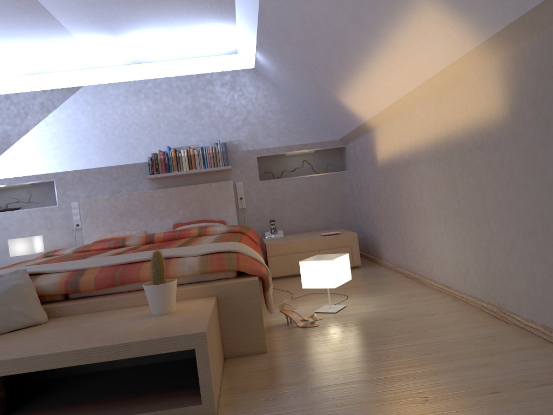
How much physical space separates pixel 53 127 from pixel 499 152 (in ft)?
15.0

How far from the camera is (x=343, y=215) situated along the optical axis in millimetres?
5395

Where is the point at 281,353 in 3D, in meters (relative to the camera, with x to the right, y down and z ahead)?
(0.02, 0.69, 2.27)

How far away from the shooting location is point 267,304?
2.40m

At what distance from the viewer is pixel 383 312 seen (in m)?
2.80

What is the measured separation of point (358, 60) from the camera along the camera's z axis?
3.22m

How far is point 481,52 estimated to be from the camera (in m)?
2.20

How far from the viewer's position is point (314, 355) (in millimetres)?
2193

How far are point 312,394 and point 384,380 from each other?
0.92ft

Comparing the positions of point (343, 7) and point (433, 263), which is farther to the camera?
point (433, 263)

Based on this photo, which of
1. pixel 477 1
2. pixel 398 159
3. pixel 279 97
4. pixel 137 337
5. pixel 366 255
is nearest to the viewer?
pixel 137 337

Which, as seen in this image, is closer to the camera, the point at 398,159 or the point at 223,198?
the point at 398,159

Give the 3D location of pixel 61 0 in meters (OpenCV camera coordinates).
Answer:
(-1.59, -1.53, 3.54)

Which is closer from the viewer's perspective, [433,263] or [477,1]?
[477,1]

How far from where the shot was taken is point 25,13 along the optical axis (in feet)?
12.1

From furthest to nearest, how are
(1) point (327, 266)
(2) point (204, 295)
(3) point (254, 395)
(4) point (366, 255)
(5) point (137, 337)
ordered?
(4) point (366, 255) → (1) point (327, 266) → (2) point (204, 295) → (3) point (254, 395) → (5) point (137, 337)

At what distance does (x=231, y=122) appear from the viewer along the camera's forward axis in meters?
5.31

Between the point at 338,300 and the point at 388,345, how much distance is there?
41.0 inches

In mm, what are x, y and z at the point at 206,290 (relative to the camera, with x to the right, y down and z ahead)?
(-337, 396, 2290)

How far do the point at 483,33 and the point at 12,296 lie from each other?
2361 mm

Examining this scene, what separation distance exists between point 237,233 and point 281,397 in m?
2.51

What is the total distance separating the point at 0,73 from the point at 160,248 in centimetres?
320

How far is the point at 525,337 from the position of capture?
208 centimetres
